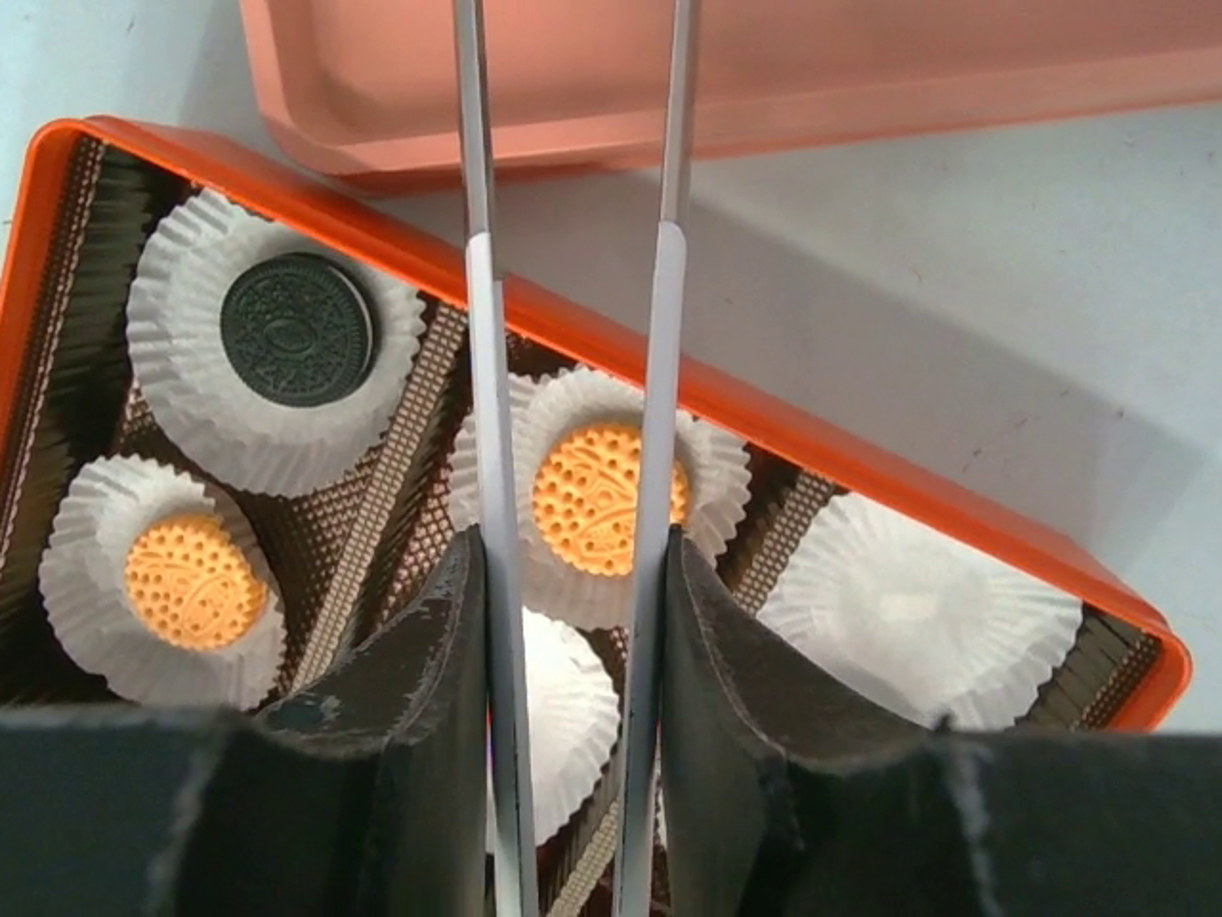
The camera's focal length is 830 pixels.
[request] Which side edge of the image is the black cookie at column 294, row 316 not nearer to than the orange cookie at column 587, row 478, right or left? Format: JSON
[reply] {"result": "right"}
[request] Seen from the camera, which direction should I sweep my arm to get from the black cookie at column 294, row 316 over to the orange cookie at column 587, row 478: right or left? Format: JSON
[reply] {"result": "right"}
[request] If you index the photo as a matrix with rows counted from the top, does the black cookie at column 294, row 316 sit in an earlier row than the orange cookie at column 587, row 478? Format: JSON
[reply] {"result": "yes"}
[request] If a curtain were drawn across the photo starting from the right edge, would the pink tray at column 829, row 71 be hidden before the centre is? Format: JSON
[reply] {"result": "yes"}
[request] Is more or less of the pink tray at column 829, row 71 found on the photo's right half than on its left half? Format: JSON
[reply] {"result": "more"}
